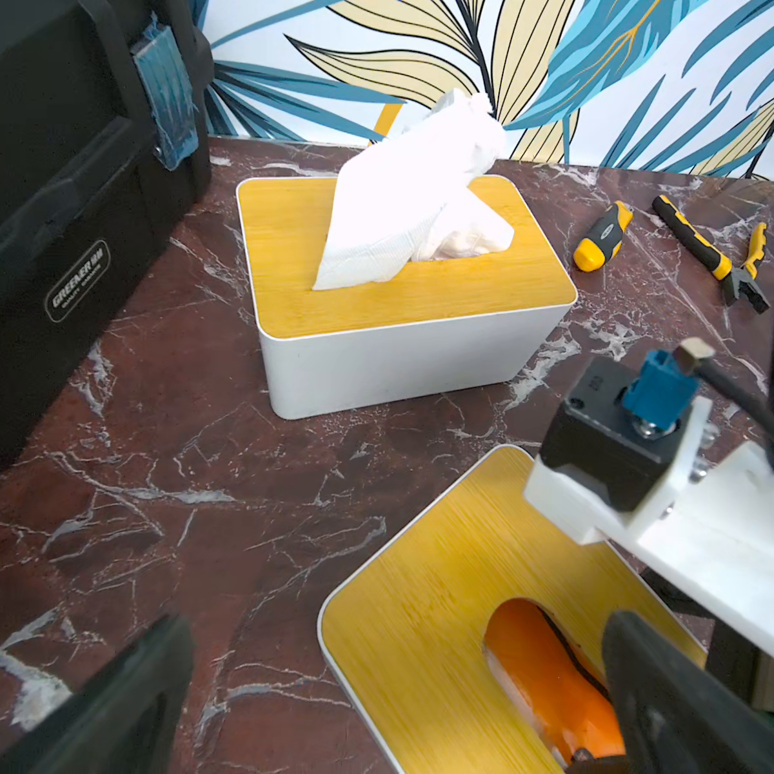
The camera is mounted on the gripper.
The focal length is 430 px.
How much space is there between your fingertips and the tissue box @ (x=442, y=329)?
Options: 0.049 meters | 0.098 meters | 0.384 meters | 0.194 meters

0.194 meters

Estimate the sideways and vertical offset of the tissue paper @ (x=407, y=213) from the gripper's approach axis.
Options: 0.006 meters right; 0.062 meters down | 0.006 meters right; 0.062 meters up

0.006 meters right; 0.062 meters up

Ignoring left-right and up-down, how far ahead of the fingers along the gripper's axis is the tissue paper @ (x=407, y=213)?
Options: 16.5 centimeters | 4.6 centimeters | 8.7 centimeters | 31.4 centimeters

16.5 centimeters

